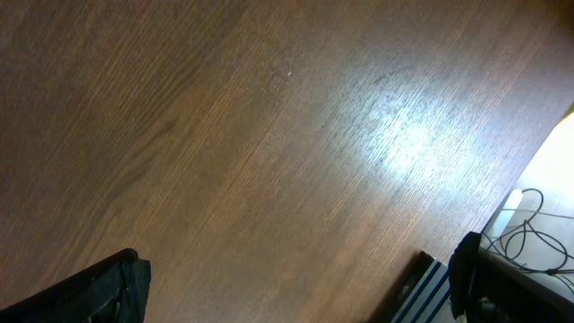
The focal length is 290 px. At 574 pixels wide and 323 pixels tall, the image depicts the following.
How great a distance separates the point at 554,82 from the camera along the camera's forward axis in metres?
0.345

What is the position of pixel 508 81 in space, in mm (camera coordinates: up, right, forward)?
(91, 258, 331)

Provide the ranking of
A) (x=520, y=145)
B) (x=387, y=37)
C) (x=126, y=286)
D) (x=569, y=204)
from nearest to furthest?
(x=126, y=286), (x=387, y=37), (x=520, y=145), (x=569, y=204)

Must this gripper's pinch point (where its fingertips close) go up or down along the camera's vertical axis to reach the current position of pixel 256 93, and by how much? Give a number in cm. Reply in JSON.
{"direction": "up", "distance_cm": 9.8}

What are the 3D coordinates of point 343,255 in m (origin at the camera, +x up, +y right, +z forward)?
(-0.107, 0.068, 0.330)

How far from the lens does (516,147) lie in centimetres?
35.2

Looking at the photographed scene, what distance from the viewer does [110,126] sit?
0.253 m

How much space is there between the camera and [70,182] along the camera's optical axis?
0.255 meters

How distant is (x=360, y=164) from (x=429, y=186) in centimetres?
9.3

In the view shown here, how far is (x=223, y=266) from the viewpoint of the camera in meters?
0.302

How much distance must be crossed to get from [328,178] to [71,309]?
0.261 m

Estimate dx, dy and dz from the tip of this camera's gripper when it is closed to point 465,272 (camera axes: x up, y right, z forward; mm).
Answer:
(3, 52, -12)

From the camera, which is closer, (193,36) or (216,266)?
(193,36)

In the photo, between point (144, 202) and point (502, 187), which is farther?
point (502, 187)

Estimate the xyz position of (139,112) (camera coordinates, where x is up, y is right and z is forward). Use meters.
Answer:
(0.042, -0.128, 0.256)

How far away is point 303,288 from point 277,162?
0.488 ft

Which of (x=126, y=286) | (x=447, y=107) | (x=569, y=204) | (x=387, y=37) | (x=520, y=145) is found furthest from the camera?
(x=569, y=204)

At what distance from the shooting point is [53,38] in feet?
0.761

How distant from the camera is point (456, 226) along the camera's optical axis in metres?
0.356

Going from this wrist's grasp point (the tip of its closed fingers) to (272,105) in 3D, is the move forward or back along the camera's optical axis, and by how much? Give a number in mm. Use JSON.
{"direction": "forward", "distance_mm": 184}

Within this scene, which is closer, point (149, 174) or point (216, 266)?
point (149, 174)

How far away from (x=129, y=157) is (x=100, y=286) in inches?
8.41

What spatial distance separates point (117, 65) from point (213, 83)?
80mm

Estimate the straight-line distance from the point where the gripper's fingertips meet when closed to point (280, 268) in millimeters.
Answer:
236

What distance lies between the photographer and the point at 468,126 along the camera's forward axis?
1.087 feet

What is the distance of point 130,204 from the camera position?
0.269m

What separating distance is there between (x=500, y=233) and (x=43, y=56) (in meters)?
1.714
